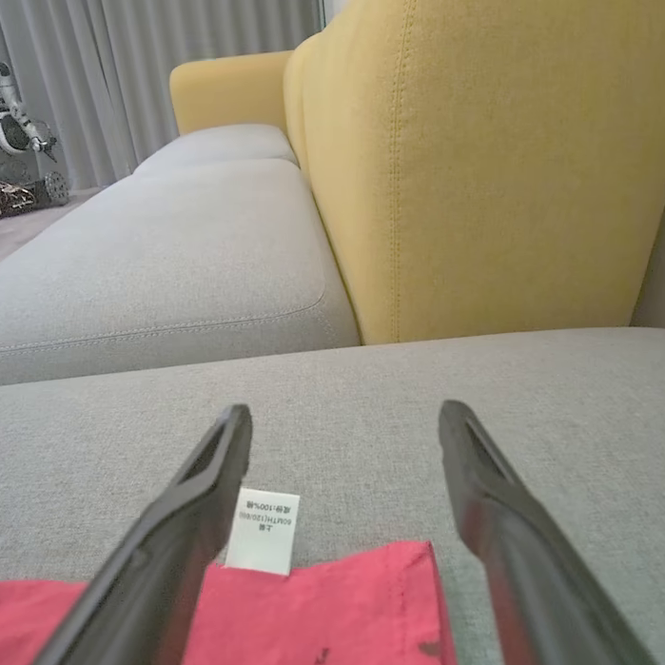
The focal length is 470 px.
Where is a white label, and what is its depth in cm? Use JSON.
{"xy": [264, 531], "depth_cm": 19.2}
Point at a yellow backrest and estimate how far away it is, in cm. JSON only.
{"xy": [489, 163], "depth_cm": 41.3}
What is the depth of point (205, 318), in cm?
53.1
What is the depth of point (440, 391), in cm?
30.9
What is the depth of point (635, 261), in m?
0.484
